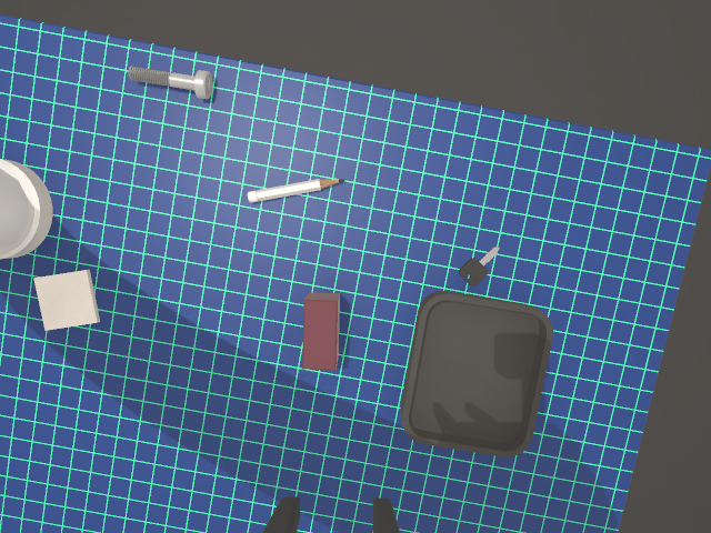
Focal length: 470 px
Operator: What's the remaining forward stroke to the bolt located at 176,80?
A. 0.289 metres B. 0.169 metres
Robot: A. 0.289 metres
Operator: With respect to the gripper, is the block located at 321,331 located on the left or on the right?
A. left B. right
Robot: A. left
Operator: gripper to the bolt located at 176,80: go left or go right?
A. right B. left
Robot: B. left
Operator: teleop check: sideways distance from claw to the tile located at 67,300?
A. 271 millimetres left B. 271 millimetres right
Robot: A. 271 millimetres left
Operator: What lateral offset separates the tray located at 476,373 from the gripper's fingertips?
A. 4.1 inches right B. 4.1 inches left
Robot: A. 4.1 inches right
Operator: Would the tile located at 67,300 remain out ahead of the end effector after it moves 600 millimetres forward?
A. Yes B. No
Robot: B. No
